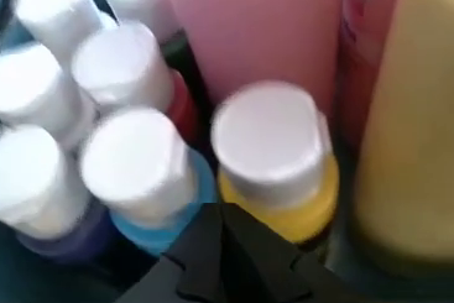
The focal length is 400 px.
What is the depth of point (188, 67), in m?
0.15
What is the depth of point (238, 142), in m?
0.10
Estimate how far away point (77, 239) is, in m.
0.12
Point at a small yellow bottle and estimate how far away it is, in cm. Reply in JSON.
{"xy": [271, 140], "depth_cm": 9.5}
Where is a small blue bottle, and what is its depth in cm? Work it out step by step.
Pixel: (147, 174)
Edge pixels: (109, 206), (184, 141)
Span in the image = √((184 − 109)² + (206 − 141)²) = 99 px
Real span ≈ 2.5 cm
Distance from the camera = focal length × real span / span in the image = 400 × 2.5 / 99 = 10.1 cm
